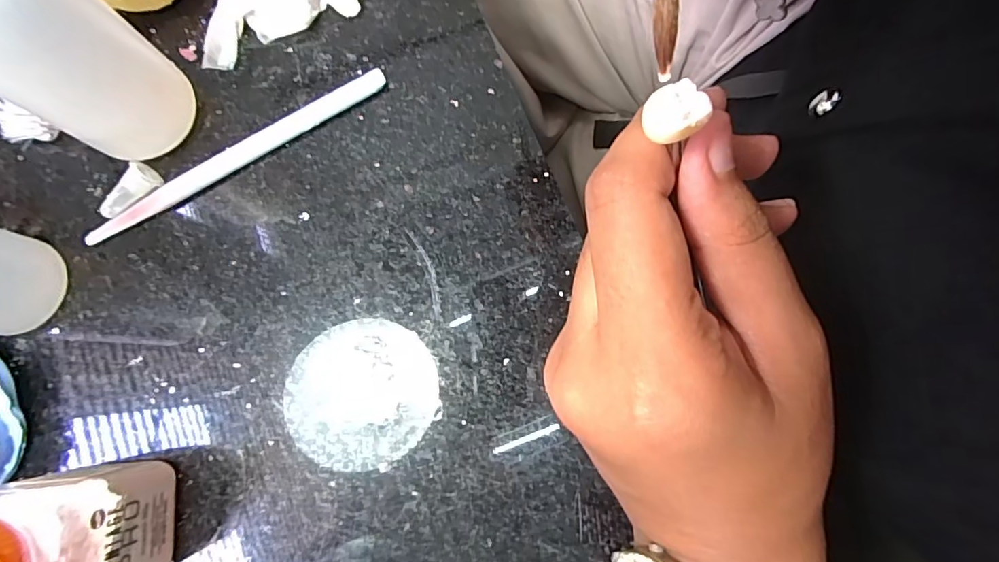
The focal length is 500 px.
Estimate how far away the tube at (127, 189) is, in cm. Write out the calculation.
Edges: (98, 211), (157, 172)
Actual span ≈ 2.9 cm
Span in pixels = √((157 - 98)² + (211 - 172)²) = 71 px
Depth = focal length × actual span / span in pixels = 500 × 2.9 / 71 = 20.4 cm
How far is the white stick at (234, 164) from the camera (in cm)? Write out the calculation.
Edges: (84, 242), (384, 75)
Actual span ≈ 14.6 cm
Span in pixels = √((384 - 84)² + (242 - 75)²) = 343 px
Depth = focal length × actual span / span in pixels = 500 × 14.6 / 343 = 21.3 cm
